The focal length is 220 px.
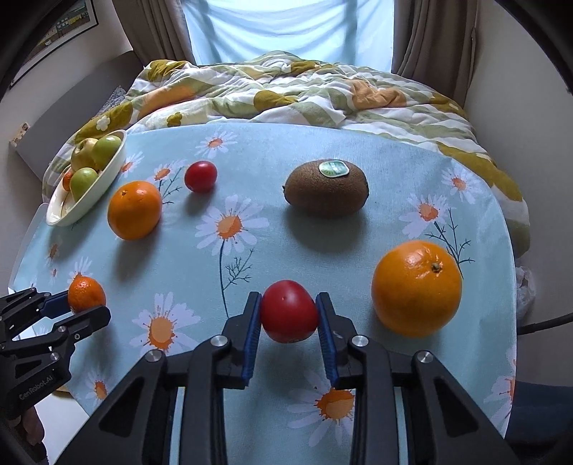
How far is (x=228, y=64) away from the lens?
37.64 inches

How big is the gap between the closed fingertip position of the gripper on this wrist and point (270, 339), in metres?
0.028

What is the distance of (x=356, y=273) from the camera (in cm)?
15.0

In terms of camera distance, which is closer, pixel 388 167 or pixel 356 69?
pixel 388 167

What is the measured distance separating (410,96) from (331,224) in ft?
2.634

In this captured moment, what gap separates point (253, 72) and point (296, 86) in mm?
237

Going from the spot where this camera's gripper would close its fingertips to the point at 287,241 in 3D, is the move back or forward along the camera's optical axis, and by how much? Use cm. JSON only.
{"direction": "forward", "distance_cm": 3.8}

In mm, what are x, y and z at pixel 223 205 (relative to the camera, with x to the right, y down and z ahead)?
(-57, -36, 191)

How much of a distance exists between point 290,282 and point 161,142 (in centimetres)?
30.0

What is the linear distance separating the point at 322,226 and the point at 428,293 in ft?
0.320

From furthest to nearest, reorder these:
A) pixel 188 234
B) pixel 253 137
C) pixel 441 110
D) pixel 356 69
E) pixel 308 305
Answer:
1. pixel 356 69
2. pixel 441 110
3. pixel 253 137
4. pixel 188 234
5. pixel 308 305

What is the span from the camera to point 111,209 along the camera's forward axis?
0.491 ft

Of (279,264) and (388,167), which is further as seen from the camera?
(388,167)

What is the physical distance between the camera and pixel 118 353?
130 millimetres

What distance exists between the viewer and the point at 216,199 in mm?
195

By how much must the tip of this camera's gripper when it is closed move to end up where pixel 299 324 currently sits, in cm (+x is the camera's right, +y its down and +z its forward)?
(0.5, 0.2, -2.9)

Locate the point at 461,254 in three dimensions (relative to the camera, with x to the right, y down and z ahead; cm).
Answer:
(15.0, 0.9, 14.5)

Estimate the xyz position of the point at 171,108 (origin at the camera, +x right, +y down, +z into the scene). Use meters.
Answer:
(-0.439, -0.517, 0.629)

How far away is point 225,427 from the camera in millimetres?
104

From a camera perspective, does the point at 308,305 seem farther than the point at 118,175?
No

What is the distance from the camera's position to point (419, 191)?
0.592 feet

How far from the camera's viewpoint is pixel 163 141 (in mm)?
268

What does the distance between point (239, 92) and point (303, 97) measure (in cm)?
22.7

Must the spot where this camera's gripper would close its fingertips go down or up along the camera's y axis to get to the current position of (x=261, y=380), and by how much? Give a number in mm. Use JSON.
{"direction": "down", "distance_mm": 50}

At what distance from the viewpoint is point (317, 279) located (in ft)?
0.494

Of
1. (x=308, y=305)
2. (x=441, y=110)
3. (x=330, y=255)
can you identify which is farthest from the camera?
(x=441, y=110)

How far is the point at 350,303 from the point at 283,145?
6.97 inches
